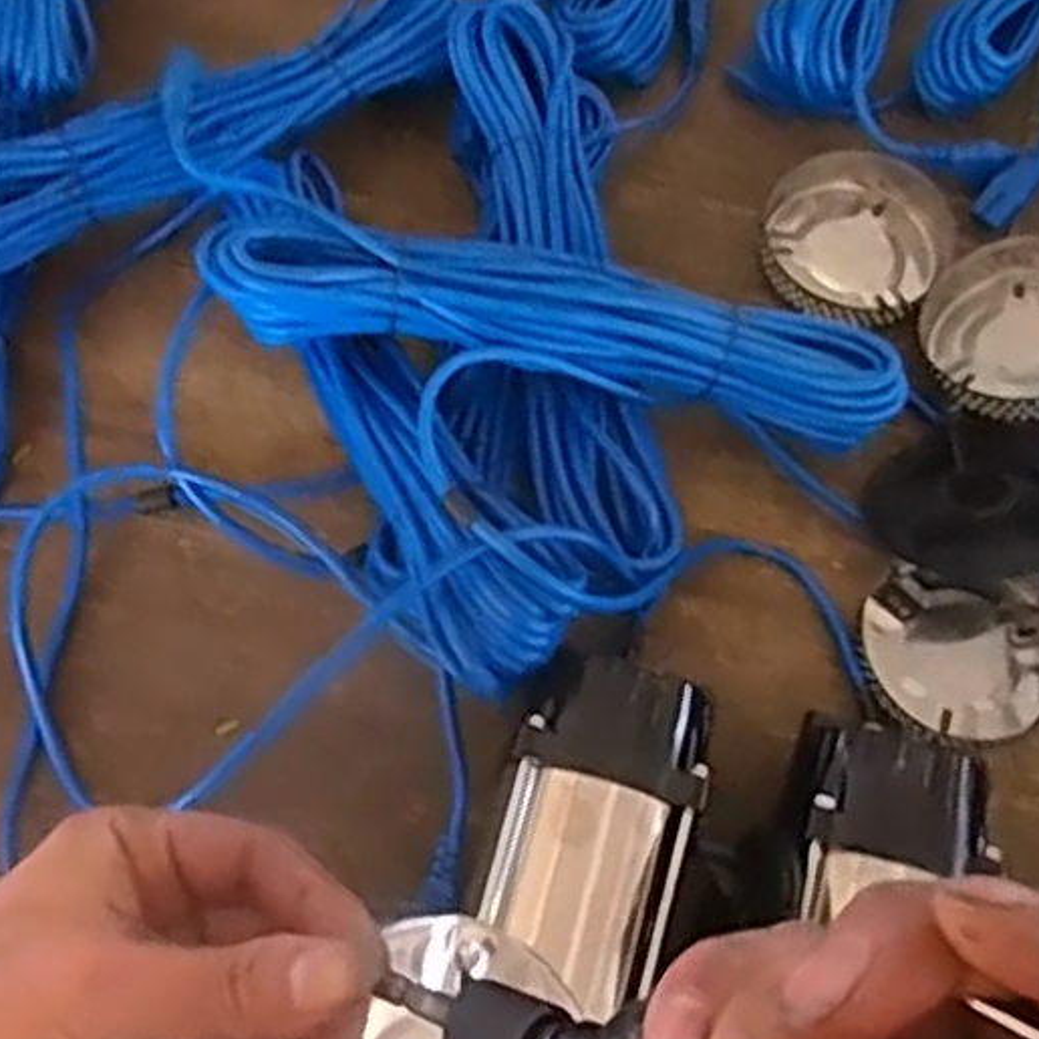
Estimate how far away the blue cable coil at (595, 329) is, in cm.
65.3
